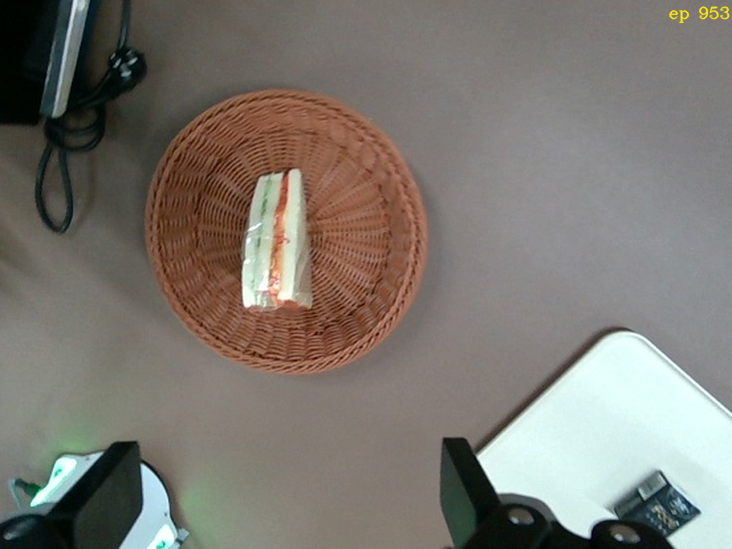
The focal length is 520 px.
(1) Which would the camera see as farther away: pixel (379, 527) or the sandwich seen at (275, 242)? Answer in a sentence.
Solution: Ranking pixel (379, 527) and the sandwich seen at (275, 242) by depth, the farther comes out as pixel (379, 527).
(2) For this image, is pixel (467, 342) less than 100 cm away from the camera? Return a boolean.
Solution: true
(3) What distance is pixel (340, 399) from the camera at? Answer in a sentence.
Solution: The camera is separated from pixel (340, 399) by 62.0 cm.
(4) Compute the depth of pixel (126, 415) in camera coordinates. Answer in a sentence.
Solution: From where the picture was taken, pixel (126, 415) is about 65.7 cm away.
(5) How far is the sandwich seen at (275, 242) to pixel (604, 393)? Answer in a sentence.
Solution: The distance of the sandwich seen at (275, 242) from pixel (604, 393) is about 40.1 cm.
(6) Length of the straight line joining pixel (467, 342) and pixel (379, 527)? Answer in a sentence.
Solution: The estimated distance from pixel (379, 527) to pixel (467, 342) is 27.5 cm.
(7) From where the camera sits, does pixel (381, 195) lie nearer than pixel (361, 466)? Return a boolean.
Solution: true
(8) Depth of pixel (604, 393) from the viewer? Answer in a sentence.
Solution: Measured from the camera, pixel (604, 393) is 58.0 cm away.
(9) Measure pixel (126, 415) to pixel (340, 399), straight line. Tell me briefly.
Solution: Straight-line distance, pixel (126, 415) to pixel (340, 399): 28.3 cm.
